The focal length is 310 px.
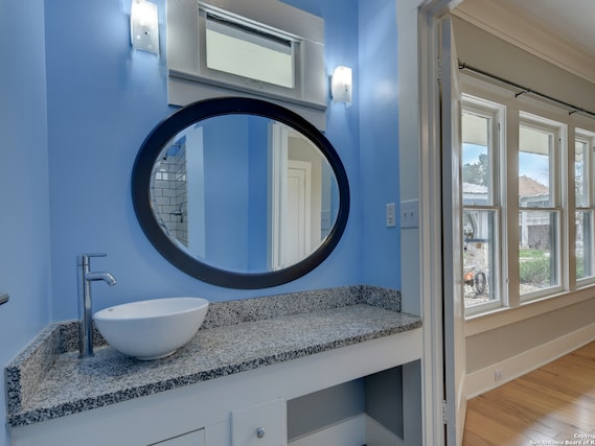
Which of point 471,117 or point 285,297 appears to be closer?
point 285,297

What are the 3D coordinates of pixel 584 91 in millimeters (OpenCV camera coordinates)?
(2656, -1225, 3002)

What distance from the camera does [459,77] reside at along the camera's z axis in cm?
191

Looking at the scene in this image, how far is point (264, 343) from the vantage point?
1.11m

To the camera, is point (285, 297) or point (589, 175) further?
point (589, 175)

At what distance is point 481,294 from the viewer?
7.55 ft

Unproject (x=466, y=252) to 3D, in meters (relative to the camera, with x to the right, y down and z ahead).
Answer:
(1.22, 0.21, 2.30)

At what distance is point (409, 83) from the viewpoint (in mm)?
1442

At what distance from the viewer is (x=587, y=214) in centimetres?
325

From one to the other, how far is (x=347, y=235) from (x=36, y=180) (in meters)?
1.36

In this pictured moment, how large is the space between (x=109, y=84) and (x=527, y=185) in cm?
306

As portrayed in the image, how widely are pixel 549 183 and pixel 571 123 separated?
582 mm

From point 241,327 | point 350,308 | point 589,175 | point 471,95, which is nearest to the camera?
point 241,327

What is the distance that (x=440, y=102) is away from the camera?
4.76ft

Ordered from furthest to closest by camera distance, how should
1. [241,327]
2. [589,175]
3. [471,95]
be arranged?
[589,175], [471,95], [241,327]

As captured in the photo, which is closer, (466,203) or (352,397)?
(352,397)

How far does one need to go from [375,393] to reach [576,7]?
285 centimetres

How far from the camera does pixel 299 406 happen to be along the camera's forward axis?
1.51m

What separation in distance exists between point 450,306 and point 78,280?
4.85 ft

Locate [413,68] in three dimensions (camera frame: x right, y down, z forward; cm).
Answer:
(52, -70, 142)

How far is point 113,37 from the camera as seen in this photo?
117cm

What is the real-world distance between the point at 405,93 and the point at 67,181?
4.78ft

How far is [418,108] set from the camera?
1.41m
